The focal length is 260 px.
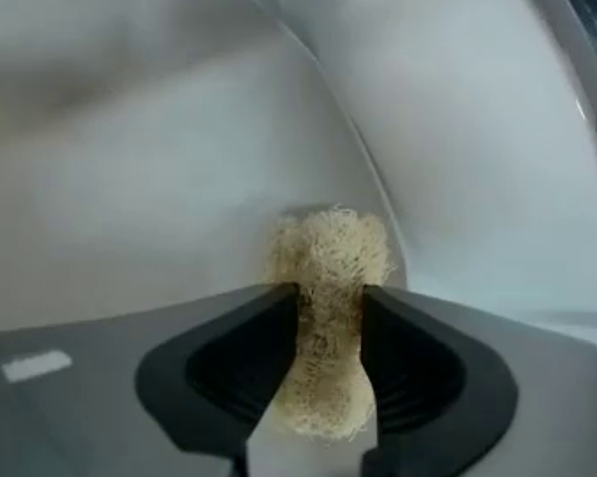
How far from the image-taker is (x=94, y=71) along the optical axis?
106 millimetres

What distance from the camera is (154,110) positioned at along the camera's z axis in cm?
12.0

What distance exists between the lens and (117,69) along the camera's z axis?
0.109 meters

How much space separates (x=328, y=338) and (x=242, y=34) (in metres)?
0.156

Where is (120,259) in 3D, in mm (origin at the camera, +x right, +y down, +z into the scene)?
(-96, 16, 138)

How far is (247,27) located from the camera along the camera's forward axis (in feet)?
0.362

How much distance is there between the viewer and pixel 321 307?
0.117 m

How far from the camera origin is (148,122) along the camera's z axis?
121mm

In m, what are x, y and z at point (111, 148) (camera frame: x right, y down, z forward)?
(-0.100, -0.041, 0.123)

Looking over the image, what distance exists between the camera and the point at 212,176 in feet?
0.431

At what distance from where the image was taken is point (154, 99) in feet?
0.388

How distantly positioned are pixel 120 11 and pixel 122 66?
29 mm

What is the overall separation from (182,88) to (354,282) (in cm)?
12.6

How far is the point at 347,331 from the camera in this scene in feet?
0.391

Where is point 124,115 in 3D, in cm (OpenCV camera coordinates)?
(-9.4, -5.8, 11.9)

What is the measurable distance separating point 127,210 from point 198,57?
3.49 inches

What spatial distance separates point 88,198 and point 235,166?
0.084 metres
